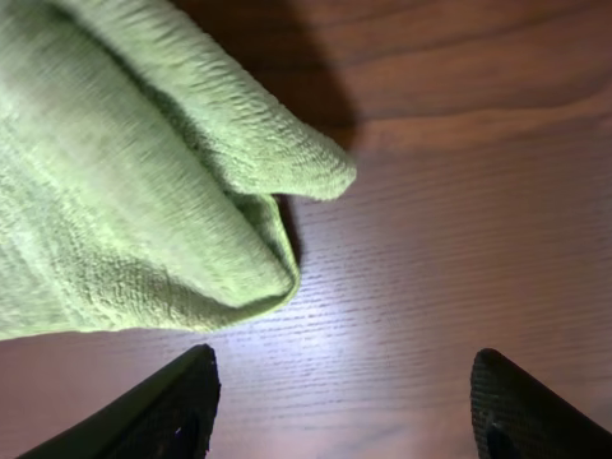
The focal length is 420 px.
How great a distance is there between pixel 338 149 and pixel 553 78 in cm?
10.2

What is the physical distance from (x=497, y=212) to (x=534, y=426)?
0.160m

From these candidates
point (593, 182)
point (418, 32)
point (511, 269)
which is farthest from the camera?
point (511, 269)

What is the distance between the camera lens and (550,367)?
244mm

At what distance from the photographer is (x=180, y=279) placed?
0.714 ft

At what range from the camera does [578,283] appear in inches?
8.60

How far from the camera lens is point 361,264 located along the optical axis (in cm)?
22.1

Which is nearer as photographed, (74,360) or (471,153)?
(471,153)

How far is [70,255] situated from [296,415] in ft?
0.534

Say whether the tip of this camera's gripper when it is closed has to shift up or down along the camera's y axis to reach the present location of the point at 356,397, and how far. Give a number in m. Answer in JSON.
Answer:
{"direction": "down", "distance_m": 0.072}

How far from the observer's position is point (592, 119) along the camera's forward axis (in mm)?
182

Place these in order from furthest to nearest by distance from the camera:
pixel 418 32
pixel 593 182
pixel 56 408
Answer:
pixel 56 408 > pixel 593 182 > pixel 418 32

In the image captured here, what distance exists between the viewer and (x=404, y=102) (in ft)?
0.606

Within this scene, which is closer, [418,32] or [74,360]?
[418,32]

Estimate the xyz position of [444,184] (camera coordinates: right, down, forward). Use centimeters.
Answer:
(6.9, -2.2, 19.9)

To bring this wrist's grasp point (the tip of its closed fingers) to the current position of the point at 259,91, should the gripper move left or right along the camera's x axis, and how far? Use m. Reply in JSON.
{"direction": "left", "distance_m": 0.027}

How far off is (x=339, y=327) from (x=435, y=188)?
0.317ft

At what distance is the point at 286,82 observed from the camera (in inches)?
7.26

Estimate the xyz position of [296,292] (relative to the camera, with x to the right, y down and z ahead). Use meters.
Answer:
(-0.005, 0.035, 0.230)

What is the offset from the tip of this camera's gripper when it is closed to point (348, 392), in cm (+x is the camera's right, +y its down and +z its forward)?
(1.9, 6.8, 16.4)

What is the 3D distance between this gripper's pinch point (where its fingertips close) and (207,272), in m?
0.129

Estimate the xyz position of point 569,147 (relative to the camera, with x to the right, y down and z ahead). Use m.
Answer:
(0.127, -0.040, 0.188)

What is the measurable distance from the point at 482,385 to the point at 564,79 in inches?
6.23

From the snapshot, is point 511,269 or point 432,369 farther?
point 432,369

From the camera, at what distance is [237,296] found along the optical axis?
0.725 feet

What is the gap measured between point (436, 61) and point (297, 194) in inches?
3.40

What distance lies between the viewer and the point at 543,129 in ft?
0.608
